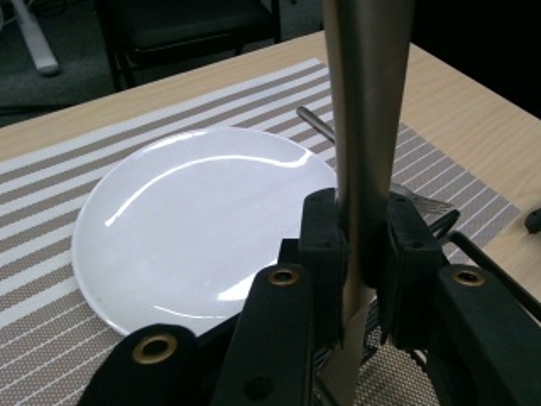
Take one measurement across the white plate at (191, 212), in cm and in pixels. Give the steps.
Actual size ≈ 19.0 cm
Opposite edges: (109, 324), (257, 132)
Size in the image = √((257 − 109)² + (324 − 132)²) = 242 px
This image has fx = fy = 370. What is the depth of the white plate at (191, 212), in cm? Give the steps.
Depth = focal length × actual size ÷ size in the image = 370 × 19.0 ÷ 242 = 29.0 cm
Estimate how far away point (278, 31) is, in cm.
101.6
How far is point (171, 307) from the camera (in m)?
0.24
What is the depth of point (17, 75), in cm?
135.3
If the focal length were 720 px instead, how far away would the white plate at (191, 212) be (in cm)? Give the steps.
Depth = focal length × actual size ÷ size in the image = 720 × 19.0 ÷ 242 = 56.5 cm
